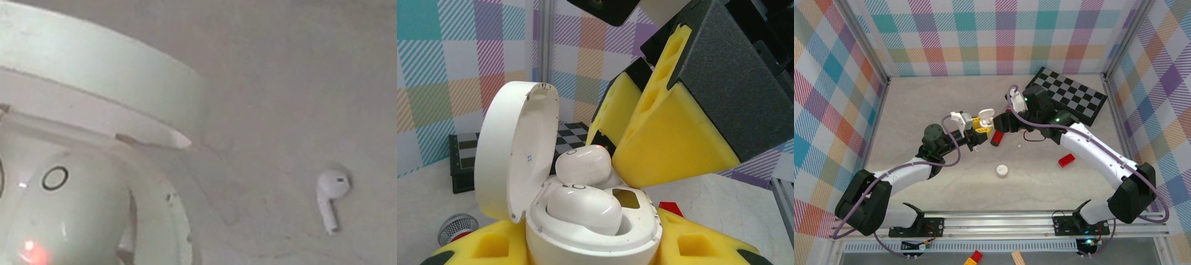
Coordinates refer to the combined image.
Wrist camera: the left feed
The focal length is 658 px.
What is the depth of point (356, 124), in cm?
35.5
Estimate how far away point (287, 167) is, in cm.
36.7
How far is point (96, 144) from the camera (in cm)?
10.4
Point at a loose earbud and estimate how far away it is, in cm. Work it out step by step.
Pixel: (330, 195)
Endpoints: (333, 168), (333, 232)
Apparent span = 232 - 168 = 64 px
Actual span ~ 3.3 cm
Depth = focal length * actual span / apparent span = 658 * 3.3 / 64 = 33.9 cm
